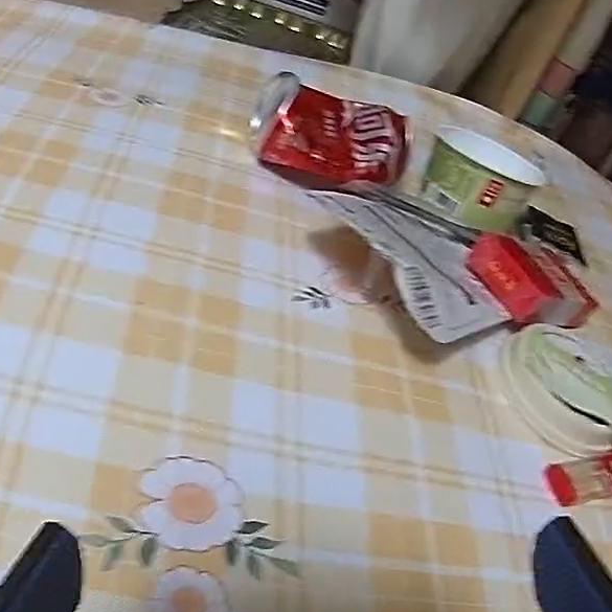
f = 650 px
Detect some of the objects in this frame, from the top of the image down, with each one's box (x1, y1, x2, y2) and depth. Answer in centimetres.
- red soda can: [250, 73, 407, 184]; 38.1 cm
- green paper cup: [420, 127, 545, 232]; 40.4 cm
- red small box: [467, 233, 598, 327]; 35.6 cm

